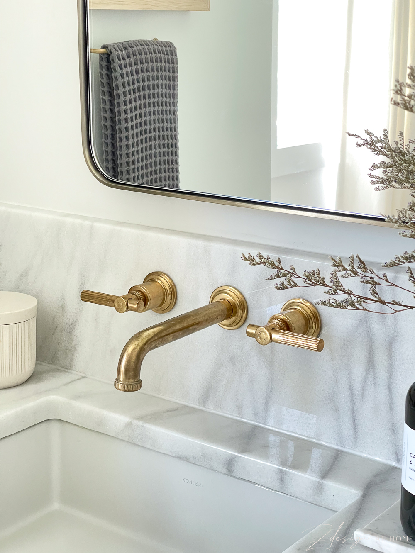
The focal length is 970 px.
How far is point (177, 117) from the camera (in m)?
1.352
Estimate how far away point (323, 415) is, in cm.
132.0
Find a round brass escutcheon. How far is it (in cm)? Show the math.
Position in the image: (306, 313)
Opposite edges: (288, 300), (320, 329)
Apparent size = sqrt((320 - 288)^2 + (329 - 300)^2) = 43 px
True size: about 5.8 cm
Distance from the camera = focal length * true size / apparent size = 970 * 5.8 / 43 = 130.8 cm
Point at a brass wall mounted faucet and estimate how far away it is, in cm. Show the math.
Position in the image: (177, 329)
Opposite edges: (114, 383), (242, 295)
Apparent size = sqrt((242 - 114)^2 + (383 - 295)^2) = 155 px
True size: about 20.1 cm
Distance from the camera = focal length * true size / apparent size = 970 * 20.1 / 155 = 125.8 cm
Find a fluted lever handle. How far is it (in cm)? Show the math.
Position in the image: (139, 295)
Opposite edges: (83, 300), (176, 292)
Apparent size = sqrt((176 - 83)^2 + (300 - 292)^2) = 93 px
True size: about 13.4 cm
Distance from the camera = focal length * true size / apparent size = 970 * 13.4 / 93 = 139.8 cm
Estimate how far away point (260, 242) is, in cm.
134.9
